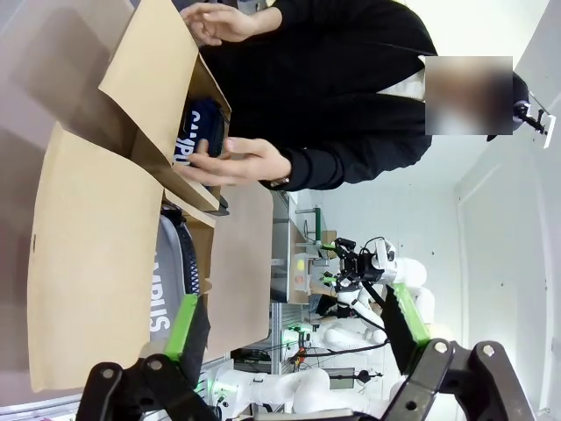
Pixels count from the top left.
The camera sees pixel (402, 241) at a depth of 349.8 cm.
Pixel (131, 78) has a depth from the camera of 30.2 cm.
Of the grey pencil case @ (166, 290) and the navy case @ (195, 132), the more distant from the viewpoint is the navy case.
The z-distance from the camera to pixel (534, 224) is 205.6 cm.
